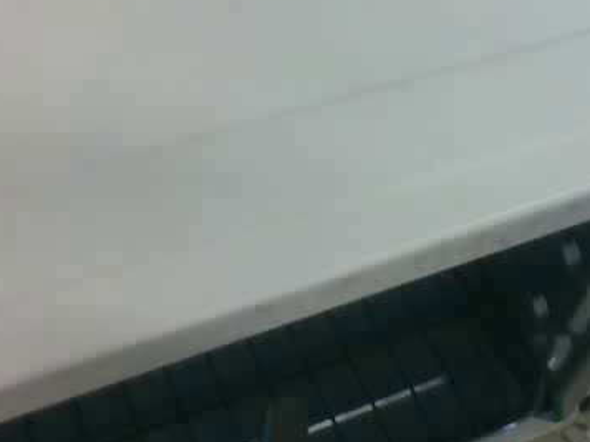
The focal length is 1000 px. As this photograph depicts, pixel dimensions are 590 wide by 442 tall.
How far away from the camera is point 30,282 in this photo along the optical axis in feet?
0.813

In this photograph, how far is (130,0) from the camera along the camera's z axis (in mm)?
294

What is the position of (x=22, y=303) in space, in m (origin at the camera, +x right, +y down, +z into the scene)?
(-0.065, 0.020, 0.244)

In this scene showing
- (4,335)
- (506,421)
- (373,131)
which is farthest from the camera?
(506,421)

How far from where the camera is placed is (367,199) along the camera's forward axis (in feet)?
0.882

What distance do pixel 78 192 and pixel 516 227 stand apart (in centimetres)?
11.8

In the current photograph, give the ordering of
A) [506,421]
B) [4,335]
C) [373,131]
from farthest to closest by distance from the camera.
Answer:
1. [506,421]
2. [373,131]
3. [4,335]

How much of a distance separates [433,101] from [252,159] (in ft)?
0.186

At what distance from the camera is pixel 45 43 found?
0.931 ft

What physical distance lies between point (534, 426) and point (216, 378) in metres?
0.177

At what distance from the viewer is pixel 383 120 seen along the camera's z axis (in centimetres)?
28.2

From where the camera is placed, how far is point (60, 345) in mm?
240

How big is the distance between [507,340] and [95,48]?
35.3 centimetres

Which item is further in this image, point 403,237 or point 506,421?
point 506,421

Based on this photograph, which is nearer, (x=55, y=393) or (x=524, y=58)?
(x=55, y=393)

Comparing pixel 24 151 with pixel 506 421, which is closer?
pixel 24 151

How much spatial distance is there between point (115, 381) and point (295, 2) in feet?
0.410

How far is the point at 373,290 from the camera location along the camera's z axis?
0.270m

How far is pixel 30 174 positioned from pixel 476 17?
14.0cm

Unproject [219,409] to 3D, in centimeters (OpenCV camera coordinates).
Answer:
(-4.1, 10.4, 55.2)

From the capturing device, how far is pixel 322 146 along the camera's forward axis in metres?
0.276

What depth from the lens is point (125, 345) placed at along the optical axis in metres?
0.242

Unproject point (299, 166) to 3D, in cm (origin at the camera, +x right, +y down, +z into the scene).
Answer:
(0.1, -1.5, 27.2)
